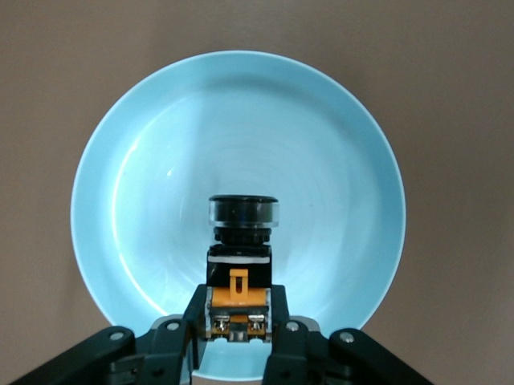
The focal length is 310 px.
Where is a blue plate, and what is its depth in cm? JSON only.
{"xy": [230, 122], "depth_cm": 18.0}
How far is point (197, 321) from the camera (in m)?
0.127
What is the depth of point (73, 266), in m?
0.191
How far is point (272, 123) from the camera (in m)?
0.181
